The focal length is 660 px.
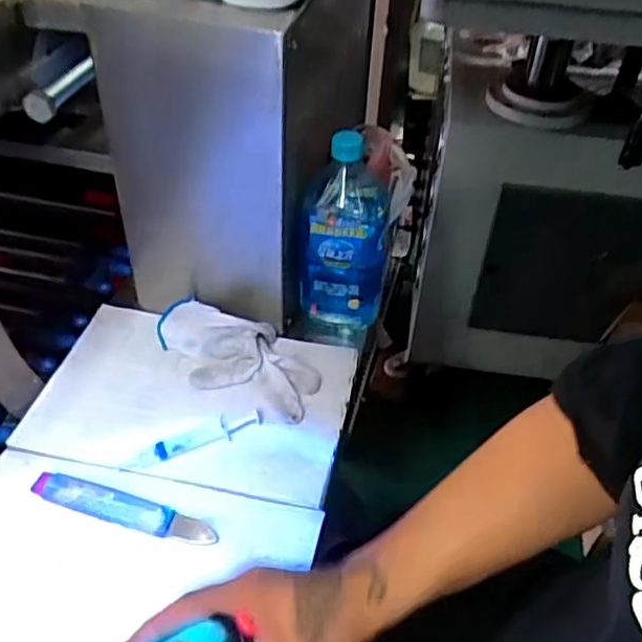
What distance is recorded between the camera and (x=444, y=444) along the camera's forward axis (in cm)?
148.7

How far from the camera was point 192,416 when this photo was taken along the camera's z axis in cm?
62.5

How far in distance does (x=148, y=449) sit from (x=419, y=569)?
0.897 ft

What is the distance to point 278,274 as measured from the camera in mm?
675

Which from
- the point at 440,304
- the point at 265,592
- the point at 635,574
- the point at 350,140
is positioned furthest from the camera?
the point at 440,304

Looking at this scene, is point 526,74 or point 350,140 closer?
point 350,140

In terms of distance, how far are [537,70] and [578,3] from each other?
1.243 ft

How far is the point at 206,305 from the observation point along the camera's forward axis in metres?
0.684

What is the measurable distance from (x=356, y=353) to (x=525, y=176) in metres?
0.635

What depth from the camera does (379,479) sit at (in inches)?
57.98

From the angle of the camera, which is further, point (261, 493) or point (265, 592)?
point (261, 493)

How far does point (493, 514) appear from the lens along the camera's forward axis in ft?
1.466

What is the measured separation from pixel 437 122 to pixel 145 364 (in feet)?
3.892

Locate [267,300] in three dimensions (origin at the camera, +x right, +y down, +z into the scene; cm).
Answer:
(-5.7, -2.2, 70.0)

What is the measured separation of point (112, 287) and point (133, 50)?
380 mm

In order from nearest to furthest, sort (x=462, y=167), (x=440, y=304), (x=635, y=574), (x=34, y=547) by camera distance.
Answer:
(x=635, y=574)
(x=34, y=547)
(x=462, y=167)
(x=440, y=304)

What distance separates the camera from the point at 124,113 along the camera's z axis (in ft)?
1.885

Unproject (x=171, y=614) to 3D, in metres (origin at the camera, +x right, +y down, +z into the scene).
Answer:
(-0.098, 0.191, 0.427)

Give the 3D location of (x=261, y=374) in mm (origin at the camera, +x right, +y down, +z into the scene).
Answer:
(-61, 54, 666)

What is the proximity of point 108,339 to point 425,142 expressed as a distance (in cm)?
123.8

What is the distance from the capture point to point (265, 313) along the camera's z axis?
2.360ft

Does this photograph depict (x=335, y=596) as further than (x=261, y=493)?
No

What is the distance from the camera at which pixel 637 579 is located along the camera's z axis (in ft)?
0.914
